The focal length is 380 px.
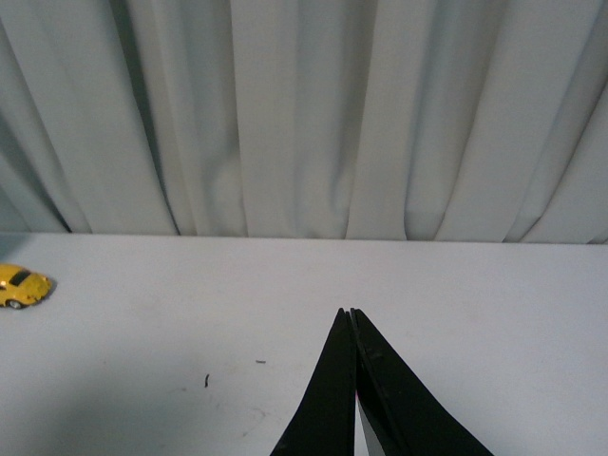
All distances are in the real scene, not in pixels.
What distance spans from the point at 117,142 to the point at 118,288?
0.602 ft

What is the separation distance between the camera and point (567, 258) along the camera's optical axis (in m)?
0.526

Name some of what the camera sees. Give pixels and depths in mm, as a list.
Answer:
- yellow beetle toy (23, 286): 432 mm

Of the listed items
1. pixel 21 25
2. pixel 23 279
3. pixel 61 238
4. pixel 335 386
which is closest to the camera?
pixel 335 386

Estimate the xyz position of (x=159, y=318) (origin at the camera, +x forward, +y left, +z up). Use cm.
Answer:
(43.7, 16.8, -10.0)

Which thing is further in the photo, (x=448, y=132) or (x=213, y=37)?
(x=448, y=132)

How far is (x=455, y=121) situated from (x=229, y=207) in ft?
1.025

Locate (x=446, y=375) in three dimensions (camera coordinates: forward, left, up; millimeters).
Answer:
(371, -140, -141)

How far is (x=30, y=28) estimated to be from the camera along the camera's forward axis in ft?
1.266

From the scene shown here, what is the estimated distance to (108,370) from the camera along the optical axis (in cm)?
37.8

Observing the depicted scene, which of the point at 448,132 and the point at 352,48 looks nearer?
the point at 352,48

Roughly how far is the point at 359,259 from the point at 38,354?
15.39 inches

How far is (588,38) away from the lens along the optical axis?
37.1 centimetres

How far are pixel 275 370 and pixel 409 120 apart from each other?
0.300 meters

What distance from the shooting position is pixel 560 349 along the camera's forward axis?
399 mm

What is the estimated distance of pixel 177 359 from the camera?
1.273 ft

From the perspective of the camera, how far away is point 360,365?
7.9 centimetres

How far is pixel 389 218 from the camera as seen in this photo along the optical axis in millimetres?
517
